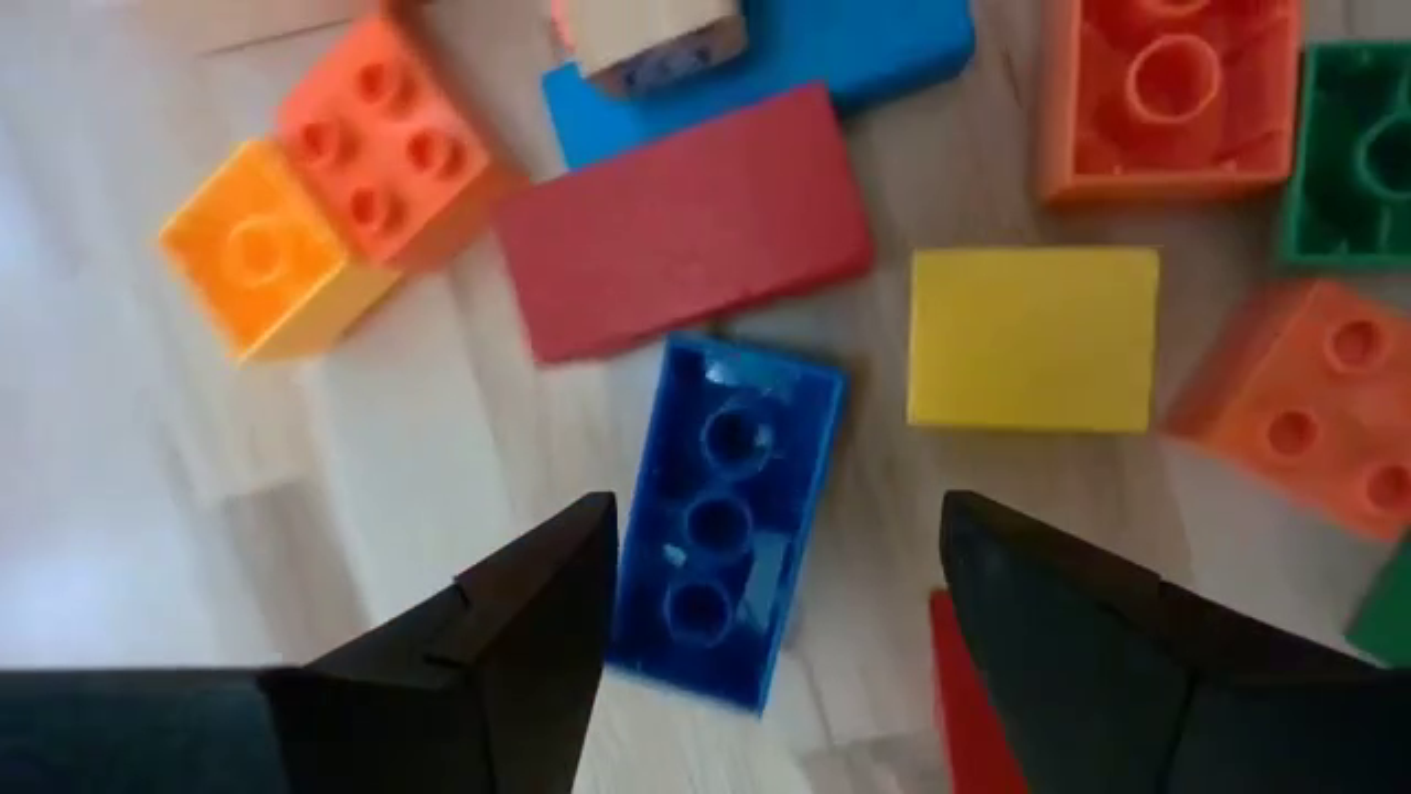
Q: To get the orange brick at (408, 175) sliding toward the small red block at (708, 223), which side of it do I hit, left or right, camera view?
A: left
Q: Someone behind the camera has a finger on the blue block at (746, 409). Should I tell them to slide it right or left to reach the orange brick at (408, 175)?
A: left
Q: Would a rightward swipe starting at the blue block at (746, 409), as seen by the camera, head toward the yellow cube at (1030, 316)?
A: yes
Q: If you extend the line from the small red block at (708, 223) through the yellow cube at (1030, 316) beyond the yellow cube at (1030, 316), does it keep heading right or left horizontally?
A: right
